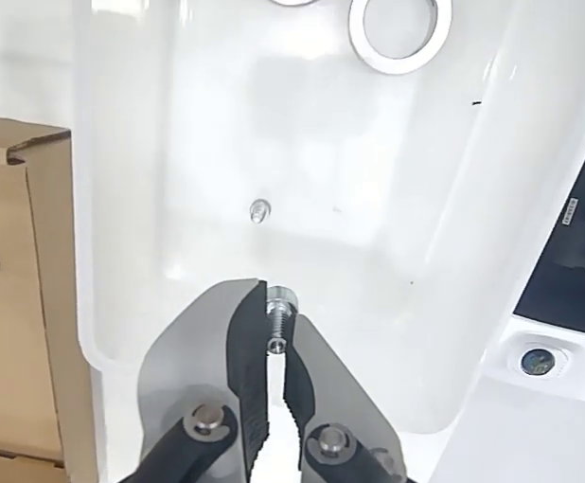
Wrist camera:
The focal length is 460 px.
[INFO] the spot at (x=21, y=352) distance from viewpoint: 340 mm
[INFO] camera-nearest of the spot at (x=150, y=15) and the spot at (x=32, y=328): the spot at (x=150, y=15)
[INFO] shallower of the spot at (x=226, y=20) and the spot at (x=425, y=358): the spot at (x=226, y=20)
[INFO] distance from camera to the spot at (x=26, y=42): 269 mm
[INFO] lens-to-spot at (x=219, y=4) distance: 259 mm
[INFO] 3D dist the spot at (x=32, y=328) to the spot at (x=150, y=15): 235 mm
[INFO] 3D dist the spot at (x=21, y=352) to the spot at (x=219, y=4): 288 mm
